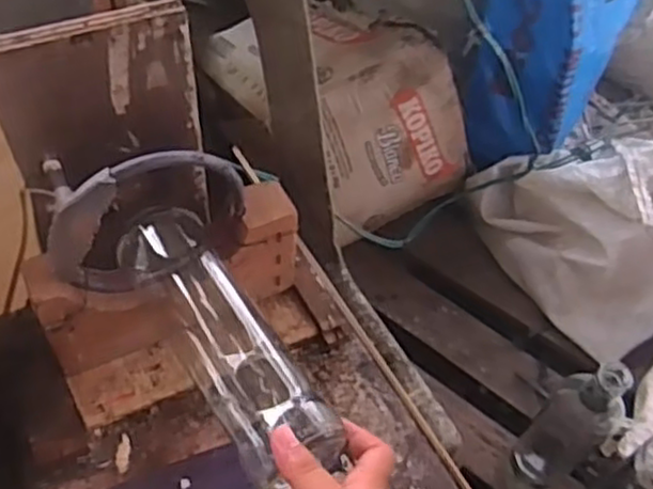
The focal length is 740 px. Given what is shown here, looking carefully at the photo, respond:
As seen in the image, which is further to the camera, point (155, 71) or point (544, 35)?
point (544, 35)

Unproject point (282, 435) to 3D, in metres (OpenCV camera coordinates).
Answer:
(-0.027, 0.117, 0.448)

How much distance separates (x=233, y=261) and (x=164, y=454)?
6.55 inches

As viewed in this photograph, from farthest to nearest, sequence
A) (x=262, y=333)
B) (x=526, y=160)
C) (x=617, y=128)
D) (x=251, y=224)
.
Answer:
(x=617, y=128), (x=526, y=160), (x=251, y=224), (x=262, y=333)

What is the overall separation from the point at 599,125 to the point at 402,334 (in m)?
0.55

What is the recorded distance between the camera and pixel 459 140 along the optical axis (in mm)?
1084

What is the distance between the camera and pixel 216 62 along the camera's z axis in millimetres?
1154

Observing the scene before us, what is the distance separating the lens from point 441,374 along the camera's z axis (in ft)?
3.45

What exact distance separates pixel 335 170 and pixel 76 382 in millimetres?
500

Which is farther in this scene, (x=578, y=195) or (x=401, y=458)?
(x=578, y=195)

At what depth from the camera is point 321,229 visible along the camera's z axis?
73.4 centimetres

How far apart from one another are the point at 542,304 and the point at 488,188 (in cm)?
18.9

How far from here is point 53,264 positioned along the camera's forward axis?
21.13 inches

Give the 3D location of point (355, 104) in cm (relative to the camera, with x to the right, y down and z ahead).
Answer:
(3.8, -18.3, 98.7)

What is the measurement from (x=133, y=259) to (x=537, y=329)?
2.160 ft

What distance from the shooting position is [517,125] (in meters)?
1.10

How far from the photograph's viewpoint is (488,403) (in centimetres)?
103.5

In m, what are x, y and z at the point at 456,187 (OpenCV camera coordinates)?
(0.196, -0.085, 1.124)

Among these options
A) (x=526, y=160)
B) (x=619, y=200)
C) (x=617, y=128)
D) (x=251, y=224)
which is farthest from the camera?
(x=617, y=128)

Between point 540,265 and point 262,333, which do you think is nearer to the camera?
point 262,333

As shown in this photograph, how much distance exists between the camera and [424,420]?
2.119 ft

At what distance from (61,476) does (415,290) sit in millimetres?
630

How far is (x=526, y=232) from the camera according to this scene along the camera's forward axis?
1.10m
